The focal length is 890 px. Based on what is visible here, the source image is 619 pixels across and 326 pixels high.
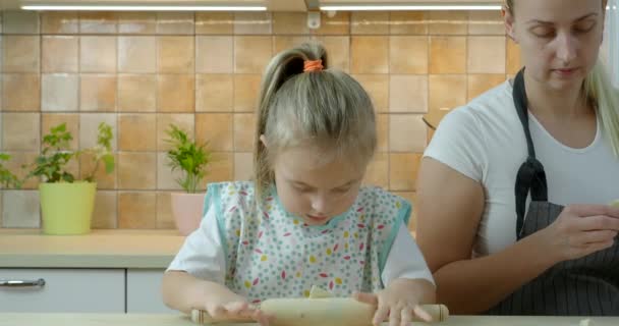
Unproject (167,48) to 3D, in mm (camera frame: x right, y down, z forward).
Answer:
(-392, -316, 2467)

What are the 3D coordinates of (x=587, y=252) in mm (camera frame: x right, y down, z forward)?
(374, 120, 1201)

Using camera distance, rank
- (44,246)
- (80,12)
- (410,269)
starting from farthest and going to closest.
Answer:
(80,12) → (44,246) → (410,269)

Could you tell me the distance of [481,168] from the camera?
132cm

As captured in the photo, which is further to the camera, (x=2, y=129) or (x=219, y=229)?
(x=2, y=129)

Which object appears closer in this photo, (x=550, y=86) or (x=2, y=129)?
(x=550, y=86)

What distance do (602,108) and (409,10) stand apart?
1.12 meters

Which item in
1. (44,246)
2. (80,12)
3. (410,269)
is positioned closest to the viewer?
(410,269)

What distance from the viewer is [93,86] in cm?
247

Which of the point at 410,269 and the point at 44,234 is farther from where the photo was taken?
the point at 44,234

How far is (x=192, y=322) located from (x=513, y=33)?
0.65m

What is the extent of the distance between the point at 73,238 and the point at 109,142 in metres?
0.33

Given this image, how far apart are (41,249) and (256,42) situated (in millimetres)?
827

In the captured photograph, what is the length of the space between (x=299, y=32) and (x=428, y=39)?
13.9 inches

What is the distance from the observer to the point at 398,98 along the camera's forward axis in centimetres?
246

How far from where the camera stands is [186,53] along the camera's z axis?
2465 millimetres

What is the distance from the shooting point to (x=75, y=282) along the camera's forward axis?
196 centimetres

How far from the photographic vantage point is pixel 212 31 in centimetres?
246

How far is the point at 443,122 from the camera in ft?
4.47

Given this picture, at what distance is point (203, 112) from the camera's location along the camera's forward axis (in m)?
2.47

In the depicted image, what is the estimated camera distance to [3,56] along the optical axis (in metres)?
2.47

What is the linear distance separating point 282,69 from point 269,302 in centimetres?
40

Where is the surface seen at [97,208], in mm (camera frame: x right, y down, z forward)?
(-587, 125, 2471)
